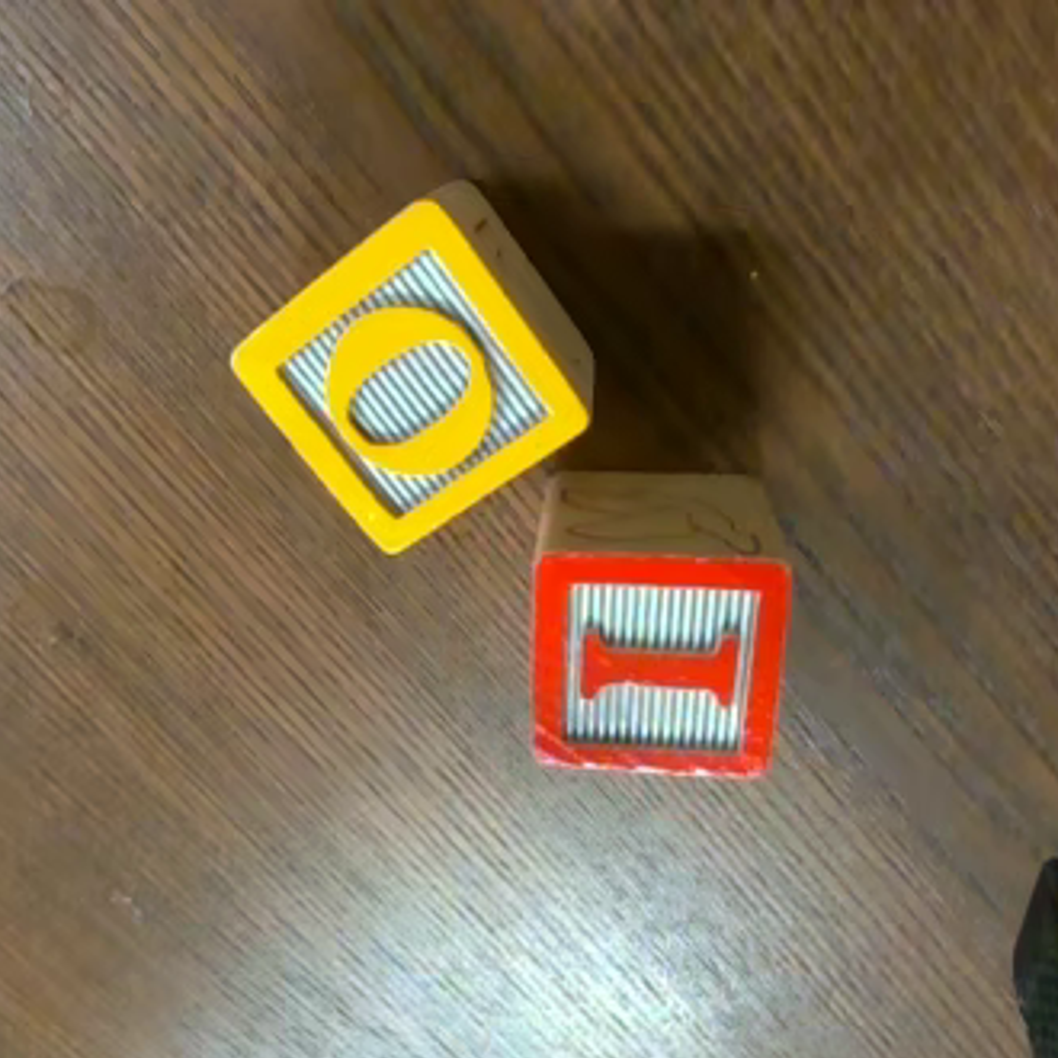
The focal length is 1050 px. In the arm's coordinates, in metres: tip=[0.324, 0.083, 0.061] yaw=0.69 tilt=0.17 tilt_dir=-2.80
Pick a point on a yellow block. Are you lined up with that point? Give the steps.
Yellow block: pixel (472, 306)
Spot straight below the gripper: (507, 619)
Gap right in the image ≈ -0.001 m
Gap up in the image ≈ 0.052 m
Image right, in the arm's axes = (cos(yaw), sin(yaw)) = (cos(0.69), sin(0.69)) = (0.771, 0.637)
Image up, in the arm's axes = (-sin(yaw), cos(yaw)) = (-0.637, 0.771)
Move = gap right × image right + gap up × image up = -0.001 × (0.771, 0.637) + 0.052 × (-0.637, 0.771) = (-0.034, 0.039) m
Target = tip + move = (0.324, 0.083) + (-0.034, 0.039) = (0.290, 0.122) m
Length of the move = √((-0.034)² + 0.039²) = 0.052 m
Lined up (within 0.02 m)? 0.052 ≥ 0.02, so no
